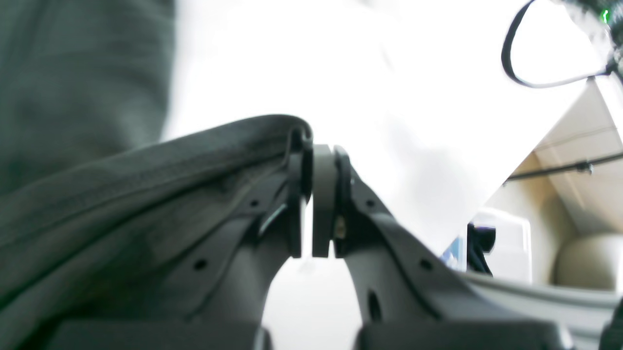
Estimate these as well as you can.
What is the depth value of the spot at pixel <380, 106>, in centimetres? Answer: Around 28.8cm
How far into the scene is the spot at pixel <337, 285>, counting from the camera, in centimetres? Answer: Around 24.7cm
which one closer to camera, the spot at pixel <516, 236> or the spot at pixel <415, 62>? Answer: The spot at pixel <415, 62>
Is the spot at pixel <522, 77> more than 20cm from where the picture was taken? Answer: Yes
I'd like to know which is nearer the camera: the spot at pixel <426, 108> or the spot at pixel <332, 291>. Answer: The spot at pixel <332, 291>
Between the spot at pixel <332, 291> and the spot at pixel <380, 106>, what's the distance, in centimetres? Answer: Around 19.6cm
